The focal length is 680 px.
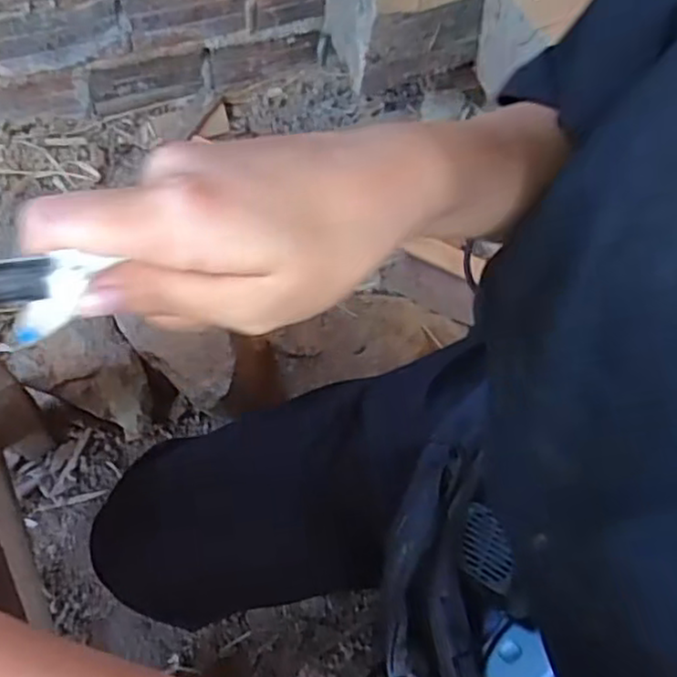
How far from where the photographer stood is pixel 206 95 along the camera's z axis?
1.008 meters

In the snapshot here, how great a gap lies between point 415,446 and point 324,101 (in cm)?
72.2

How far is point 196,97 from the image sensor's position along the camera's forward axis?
1011 mm

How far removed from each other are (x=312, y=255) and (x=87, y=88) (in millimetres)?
910

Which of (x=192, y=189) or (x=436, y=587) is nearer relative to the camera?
(x=192, y=189)

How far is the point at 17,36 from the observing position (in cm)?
83.3

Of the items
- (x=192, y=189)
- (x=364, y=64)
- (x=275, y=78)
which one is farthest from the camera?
(x=275, y=78)

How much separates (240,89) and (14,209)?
387mm

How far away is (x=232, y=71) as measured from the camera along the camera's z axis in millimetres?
1021

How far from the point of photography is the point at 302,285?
0.197m

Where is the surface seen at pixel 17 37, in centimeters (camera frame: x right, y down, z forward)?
(-42.4, -39.8, 83.7)

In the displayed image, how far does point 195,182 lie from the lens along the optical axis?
180 millimetres

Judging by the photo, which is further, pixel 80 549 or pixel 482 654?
pixel 80 549

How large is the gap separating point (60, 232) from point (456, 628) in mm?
336

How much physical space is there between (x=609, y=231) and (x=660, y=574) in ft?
0.393

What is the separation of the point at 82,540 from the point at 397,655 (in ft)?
1.523

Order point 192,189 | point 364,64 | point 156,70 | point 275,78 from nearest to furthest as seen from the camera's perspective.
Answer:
point 192,189
point 364,64
point 156,70
point 275,78

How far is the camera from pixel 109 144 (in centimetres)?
96.5

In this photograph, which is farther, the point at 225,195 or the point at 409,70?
the point at 409,70

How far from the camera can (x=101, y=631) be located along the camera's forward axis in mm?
692

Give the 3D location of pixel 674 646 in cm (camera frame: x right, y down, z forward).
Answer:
(10.7, 10.0, 24.0)

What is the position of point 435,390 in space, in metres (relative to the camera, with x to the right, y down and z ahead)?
(0.065, 0.037, 0.496)

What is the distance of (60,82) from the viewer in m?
0.926
